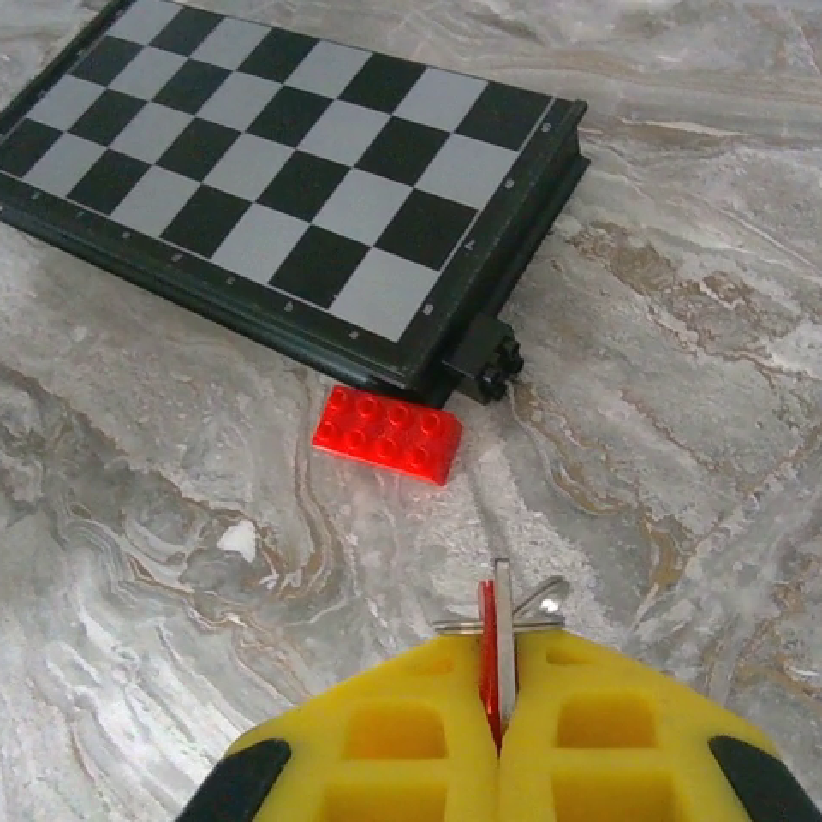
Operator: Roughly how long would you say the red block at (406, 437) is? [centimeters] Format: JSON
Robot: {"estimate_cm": 6.5}
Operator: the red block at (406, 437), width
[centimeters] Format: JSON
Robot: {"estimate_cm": 3.0}
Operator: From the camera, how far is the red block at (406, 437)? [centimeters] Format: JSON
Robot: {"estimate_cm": 30.5}
